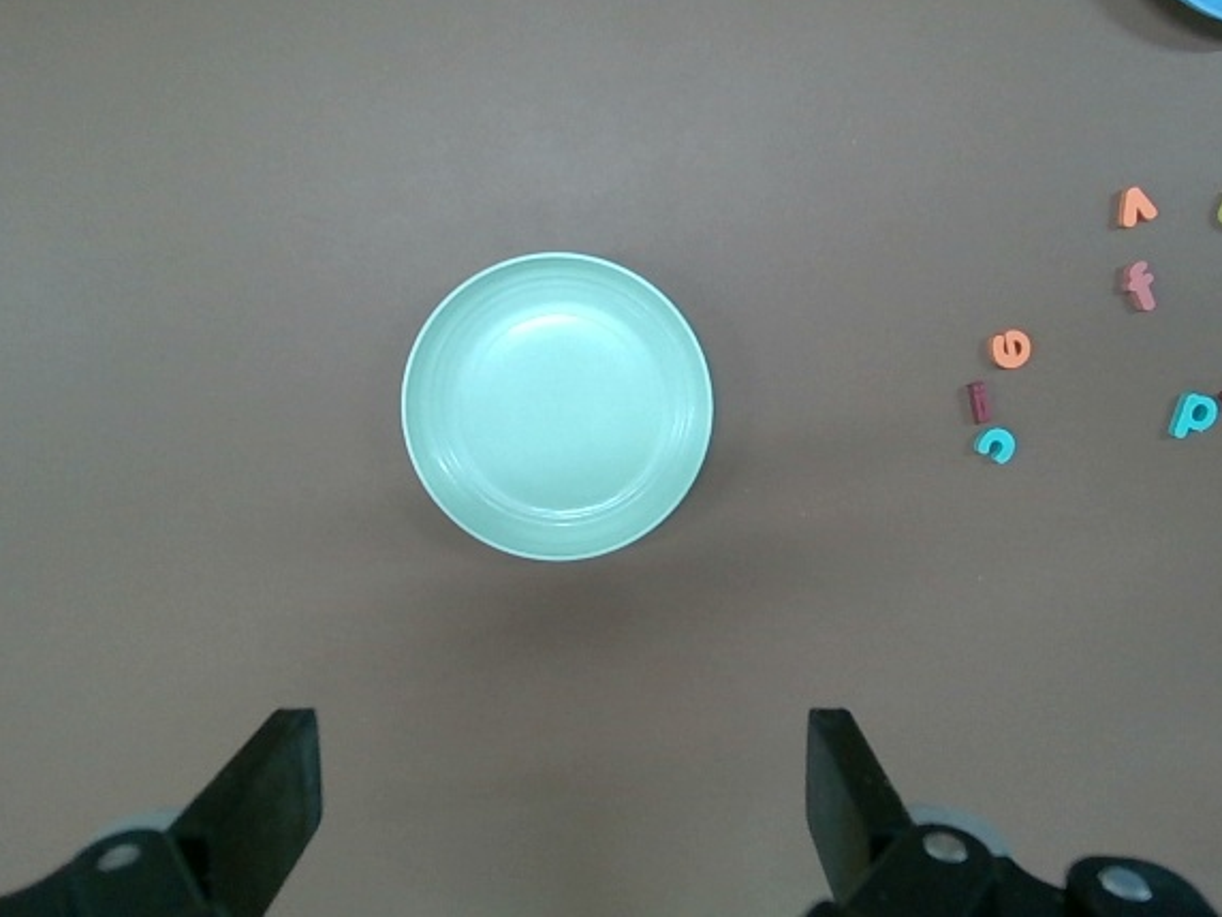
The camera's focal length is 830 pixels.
For my lab report, what is the width of the green plate?
(a) 0.108 m
(b) 0.199 m
(c) 0.365 m
(d) 0.059 m

(b) 0.199 m

please estimate depth for the green plate
(a) 0.549 m
(b) 0.313 m

(a) 0.549 m

